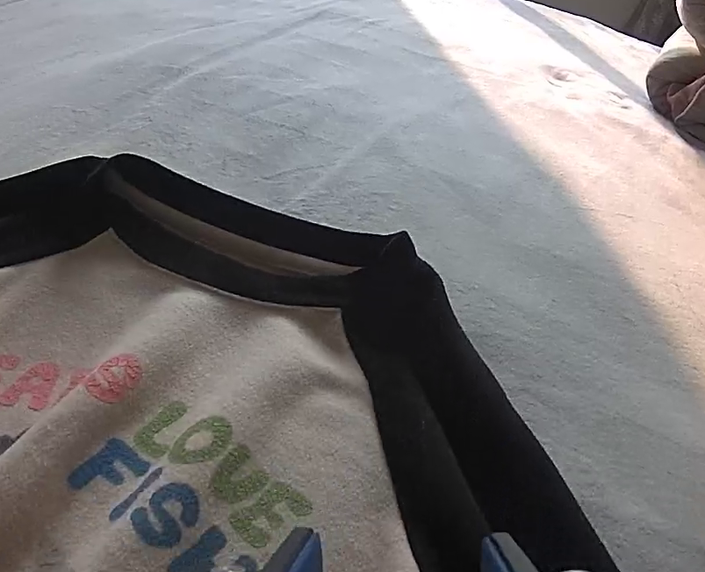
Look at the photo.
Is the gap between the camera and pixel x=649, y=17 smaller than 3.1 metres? Yep
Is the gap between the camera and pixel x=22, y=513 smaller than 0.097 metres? Nope
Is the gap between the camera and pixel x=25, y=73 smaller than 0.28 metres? Nope
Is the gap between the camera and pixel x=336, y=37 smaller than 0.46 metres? Nope
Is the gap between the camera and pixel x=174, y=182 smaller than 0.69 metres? Yep
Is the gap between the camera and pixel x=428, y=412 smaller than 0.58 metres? Yep
